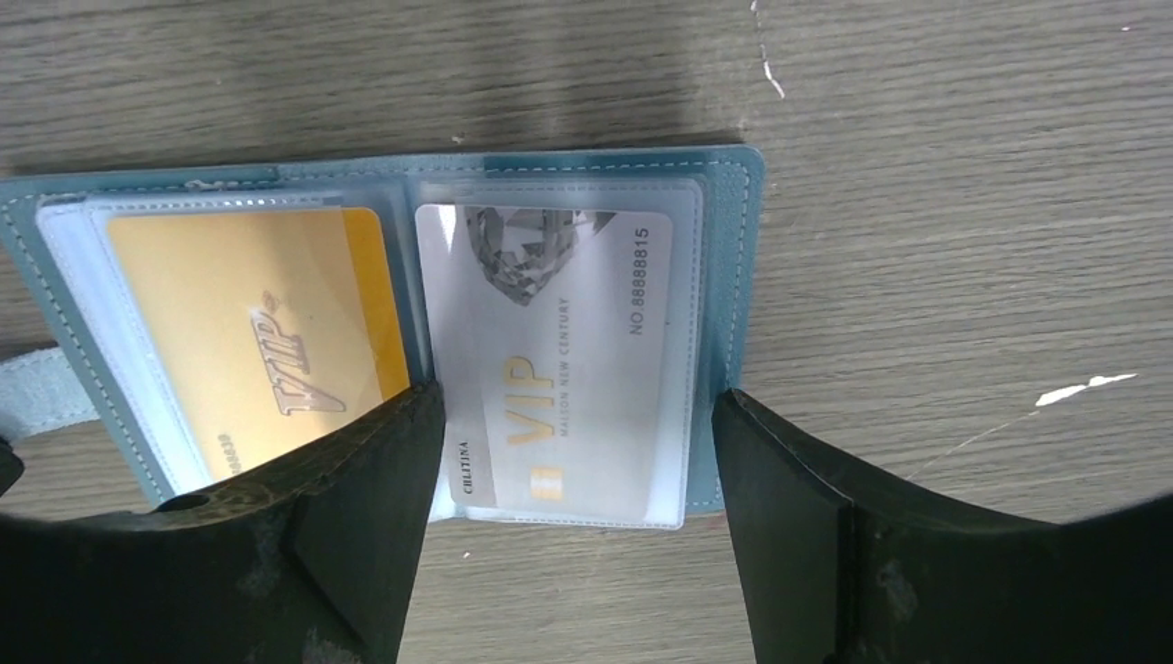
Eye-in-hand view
What is the direct line distance between the white card at column 544, row 277 and the card holder at column 567, row 201? Report lengths in cm. No need to be exact. 2
Planning a pinch grasp on the white card at column 544, row 277: how wide is it? Report lengths in cm. No need to be exact. 5
How much distance separates the camera from the card holder at column 567, row 201? Report lengths in cm. No need to be exact. 12
